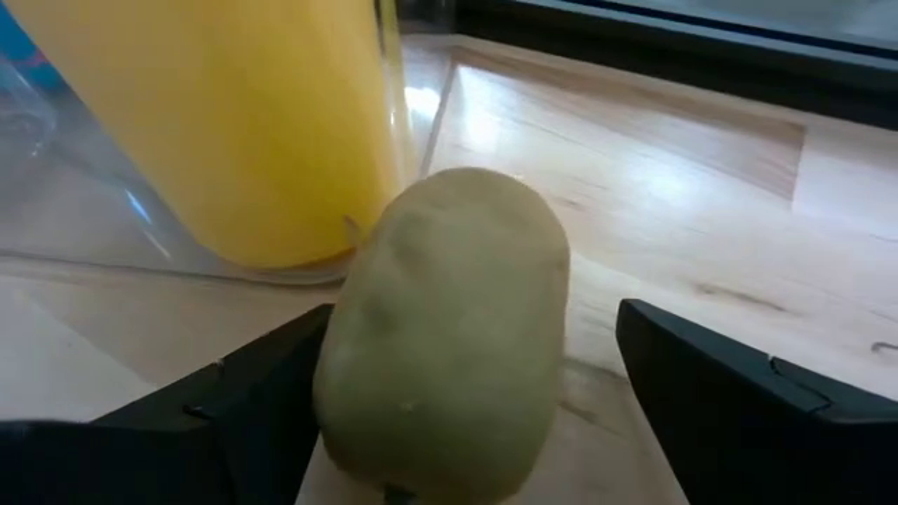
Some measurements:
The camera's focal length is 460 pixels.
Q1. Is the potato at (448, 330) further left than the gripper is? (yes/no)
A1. yes

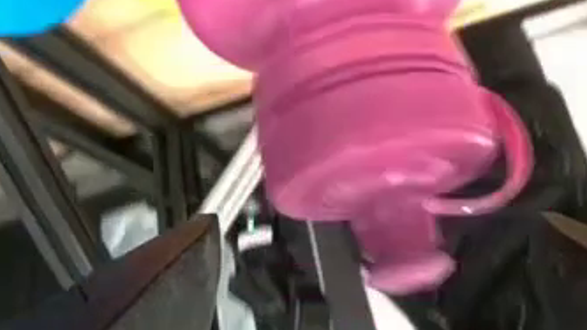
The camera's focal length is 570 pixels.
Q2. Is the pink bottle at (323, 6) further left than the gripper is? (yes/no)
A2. yes

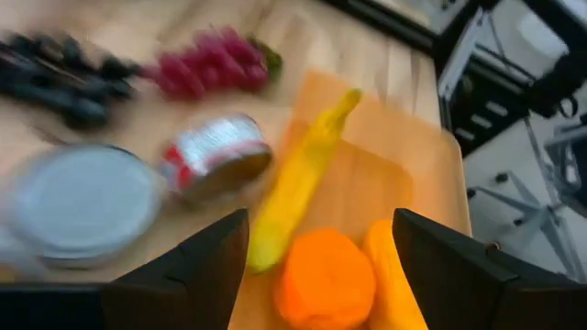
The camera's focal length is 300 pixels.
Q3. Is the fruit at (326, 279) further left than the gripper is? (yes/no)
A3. no

